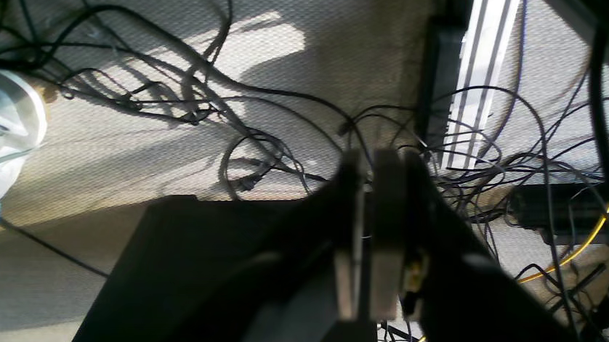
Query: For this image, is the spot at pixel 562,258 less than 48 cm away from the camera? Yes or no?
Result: no
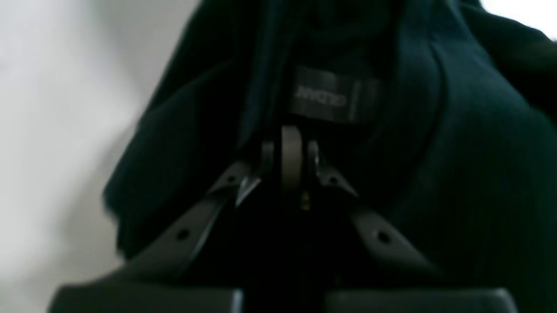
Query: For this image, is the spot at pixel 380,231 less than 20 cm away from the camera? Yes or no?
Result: yes
